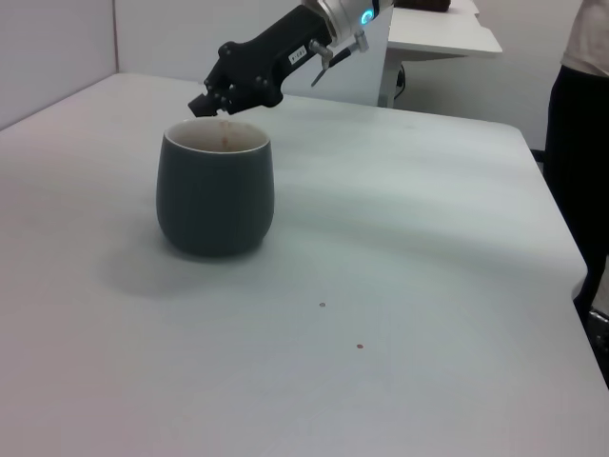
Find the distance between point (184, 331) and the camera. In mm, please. 361 mm
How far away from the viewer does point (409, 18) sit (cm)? 176.1 cm
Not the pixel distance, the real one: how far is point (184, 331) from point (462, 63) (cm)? 195.9 cm
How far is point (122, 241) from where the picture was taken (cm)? 45.0 cm
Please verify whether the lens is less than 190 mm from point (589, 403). no
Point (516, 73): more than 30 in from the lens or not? yes
